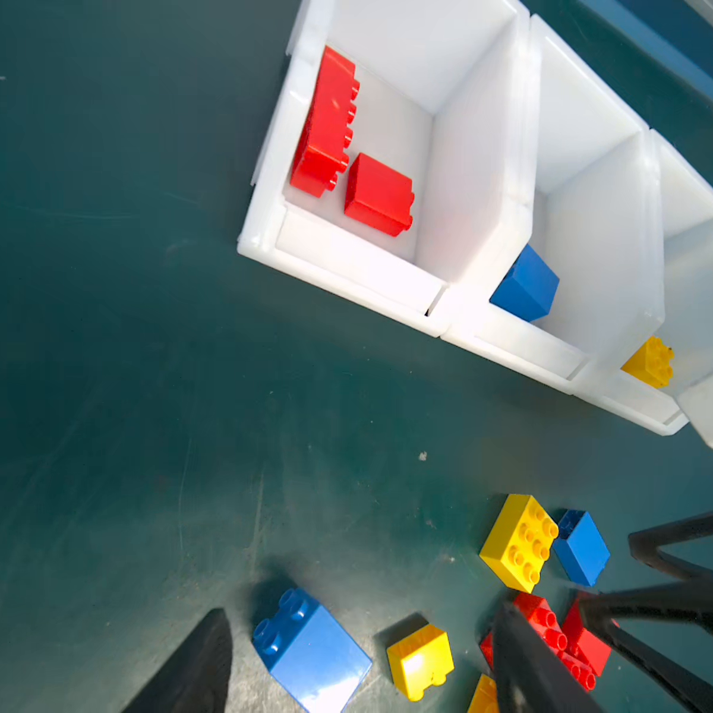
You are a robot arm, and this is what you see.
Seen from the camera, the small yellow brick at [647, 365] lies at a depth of thirty centimetres.
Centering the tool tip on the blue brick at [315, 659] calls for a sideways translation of two centimetres left.
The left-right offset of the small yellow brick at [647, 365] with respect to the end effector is twenty-two centimetres right.
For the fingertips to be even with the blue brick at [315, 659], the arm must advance four centimetres.
